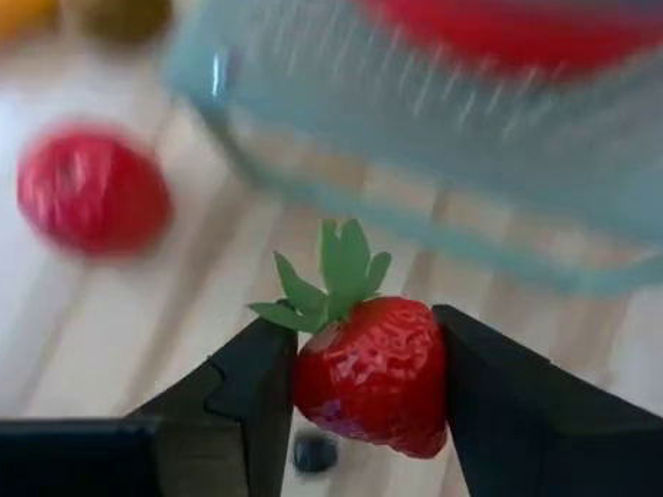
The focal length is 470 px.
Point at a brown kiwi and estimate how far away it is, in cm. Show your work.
Location: (119, 5)
Opposite edges: (68, 10), (171, 10)
Apparent size = 171 − 68 = 103 px
Physical size ≈ 6.6 cm
Distance = focal length × physical size / apparent size = 470 × 6.6 / 103 = 30.1 cm
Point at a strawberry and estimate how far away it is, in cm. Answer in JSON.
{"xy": [369, 364], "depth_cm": 8.8}
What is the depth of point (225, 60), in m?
0.171
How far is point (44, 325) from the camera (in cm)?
29.5
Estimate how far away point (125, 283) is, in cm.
29.8
